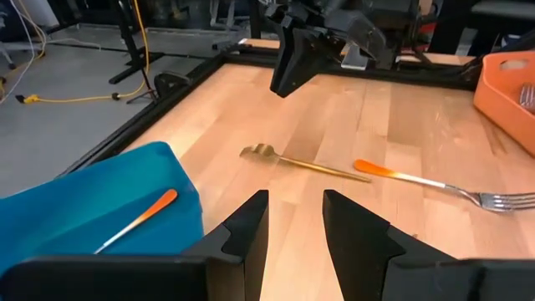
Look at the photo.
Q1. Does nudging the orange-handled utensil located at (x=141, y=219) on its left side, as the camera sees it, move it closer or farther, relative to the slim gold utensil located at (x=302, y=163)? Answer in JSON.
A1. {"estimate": "closer"}

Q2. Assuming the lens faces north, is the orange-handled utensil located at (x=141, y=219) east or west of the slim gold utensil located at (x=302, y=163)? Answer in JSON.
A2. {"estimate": "west"}

